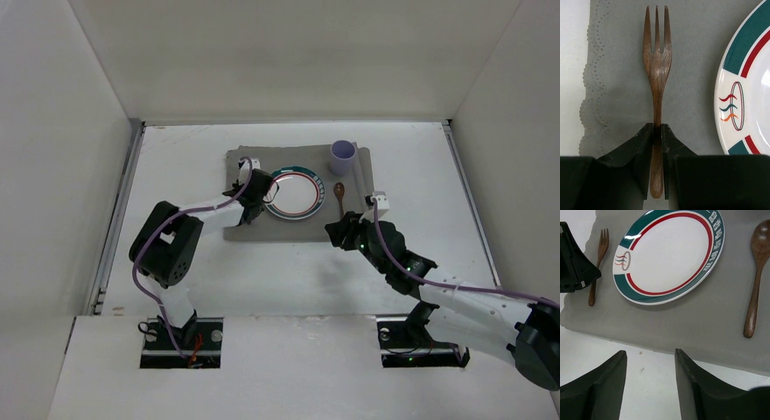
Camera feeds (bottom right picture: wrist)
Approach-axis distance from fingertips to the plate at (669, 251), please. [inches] About 8.9 inches.
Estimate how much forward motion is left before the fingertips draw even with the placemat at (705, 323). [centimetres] About 9.4 centimetres.
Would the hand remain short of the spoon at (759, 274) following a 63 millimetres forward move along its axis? Yes.
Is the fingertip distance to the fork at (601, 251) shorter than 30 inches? Yes.
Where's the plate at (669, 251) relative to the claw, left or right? Right.
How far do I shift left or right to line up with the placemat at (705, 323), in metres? 0.071 metres to the right.
